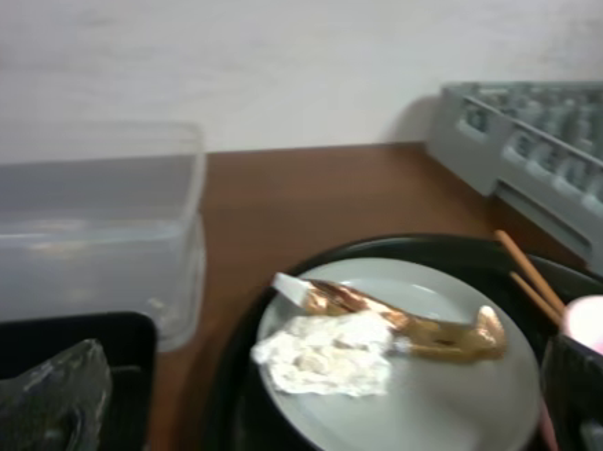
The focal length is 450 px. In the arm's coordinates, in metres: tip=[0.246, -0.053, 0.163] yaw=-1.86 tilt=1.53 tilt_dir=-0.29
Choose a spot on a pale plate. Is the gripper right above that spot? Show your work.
Pale plate: at (455, 407)
Spot straight below the gripper: below the image
Error right in the image ≈ 0.095 m
Error up in the image ≈ 0.123 m
Image right, in the arm's axes = (cos(yaw), sin(yaw)) = (cos(-1.86), sin(-1.86)) = (-0.285, -0.958)
Image up, in the arm's axes = (-sin(yaw), cos(yaw)) = (0.958, -0.285)
Move = error right × image right + error up × image up = 0.095 × (-0.285, -0.958) + 0.123 × (0.958, -0.285) = (0.091, -0.126) m
Goal = tip + move = (0.246, -0.053) + (0.091, -0.126) = (0.337, -0.179) m
Length of the move = √(0.091² + (-0.126)²) = 0.155 m
Lined up (within 0.02 m)? 0.155 ≥ 0.02, so no
